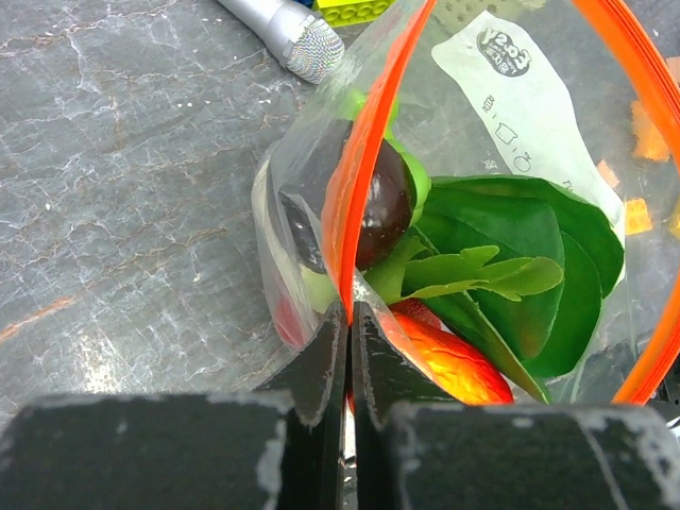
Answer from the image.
### how far away is the spot at pixel (173, 346) from the camera in this shot
A: 18.4 cm
B: 98.6 cm
C: 56.3 cm
D: 32.2 cm
D

### Distance of the spot at pixel (372, 410) from the lens?
A: 3.4 cm
B: 1.6 cm
C: 7.1 cm
D: 14.8 cm
C

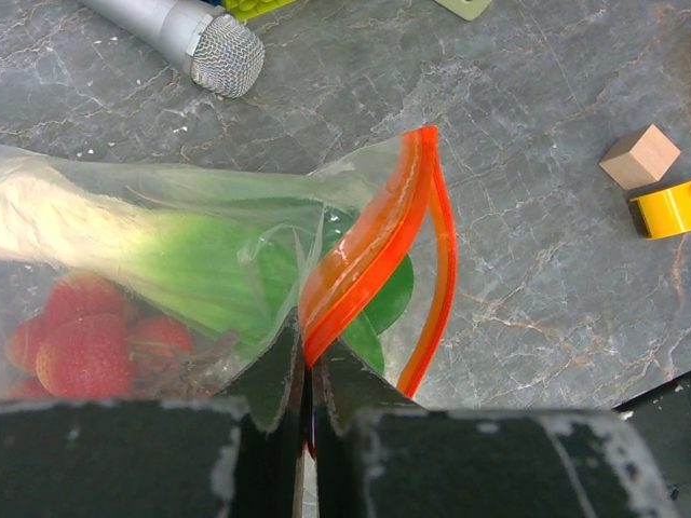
### how far away is the spot at pixel (677, 241) from the camera in this shot
A: 24.5 cm
B: 16.3 cm
C: 37.1 cm
D: 10.8 cm
C

### Distance of the spot at pixel (18, 312) from the lens?
A: 17.2 cm
B: 26.3 cm
B

